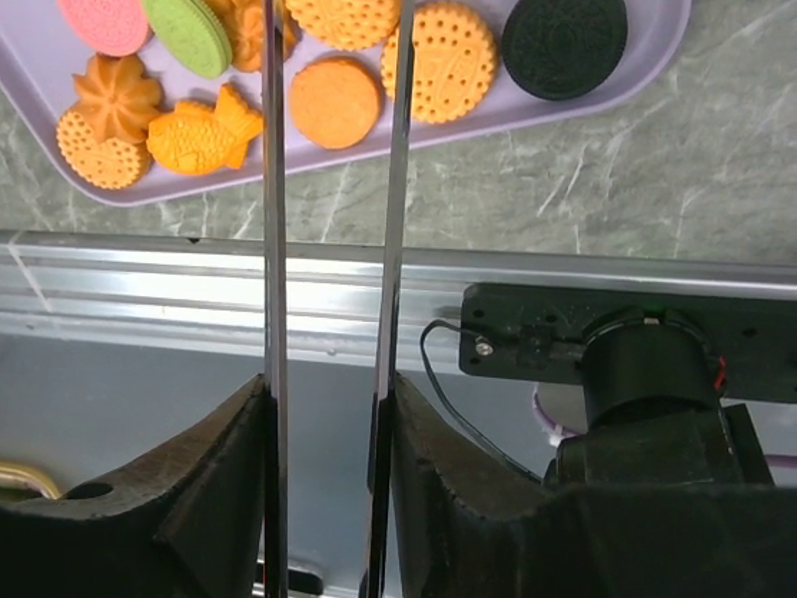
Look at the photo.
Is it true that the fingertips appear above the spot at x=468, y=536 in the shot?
yes
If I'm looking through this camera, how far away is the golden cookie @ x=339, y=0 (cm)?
21.7
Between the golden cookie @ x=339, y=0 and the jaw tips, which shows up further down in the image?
the jaw tips
